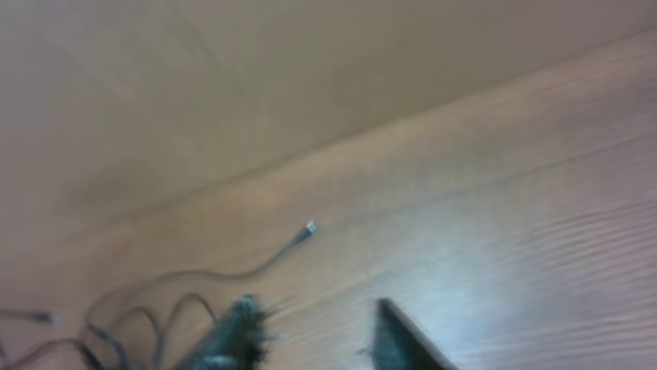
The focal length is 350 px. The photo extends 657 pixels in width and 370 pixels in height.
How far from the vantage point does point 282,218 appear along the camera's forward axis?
621 mm

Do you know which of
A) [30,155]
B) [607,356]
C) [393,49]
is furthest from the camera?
[30,155]

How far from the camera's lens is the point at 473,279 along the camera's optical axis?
481mm

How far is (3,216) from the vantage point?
2.159ft

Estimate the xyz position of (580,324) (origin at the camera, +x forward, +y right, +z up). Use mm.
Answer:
(422, 301, -167)

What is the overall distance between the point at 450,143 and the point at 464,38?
0.161 m

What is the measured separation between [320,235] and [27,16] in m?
0.461

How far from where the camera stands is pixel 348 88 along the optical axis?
55.4cm

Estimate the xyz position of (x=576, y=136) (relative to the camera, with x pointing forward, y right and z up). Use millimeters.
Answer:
(523, 366, 72)

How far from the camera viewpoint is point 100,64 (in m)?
0.436

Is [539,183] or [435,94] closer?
[539,183]

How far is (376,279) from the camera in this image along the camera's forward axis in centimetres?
52.1

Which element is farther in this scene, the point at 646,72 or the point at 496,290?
the point at 646,72

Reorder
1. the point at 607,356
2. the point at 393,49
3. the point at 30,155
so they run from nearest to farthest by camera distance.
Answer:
1. the point at 607,356
2. the point at 393,49
3. the point at 30,155

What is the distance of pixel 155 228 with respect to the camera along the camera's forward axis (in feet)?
2.316

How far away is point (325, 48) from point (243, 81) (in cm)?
12.7

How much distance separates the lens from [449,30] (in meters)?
0.498

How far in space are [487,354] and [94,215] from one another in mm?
749

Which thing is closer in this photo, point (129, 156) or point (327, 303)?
point (327, 303)

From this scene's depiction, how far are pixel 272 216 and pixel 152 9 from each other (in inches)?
14.25

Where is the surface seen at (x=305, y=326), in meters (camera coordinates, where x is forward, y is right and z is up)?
(0.523, -0.035, -0.211)

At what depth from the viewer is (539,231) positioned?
48.2 cm

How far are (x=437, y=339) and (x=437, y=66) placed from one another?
39.7 centimetres
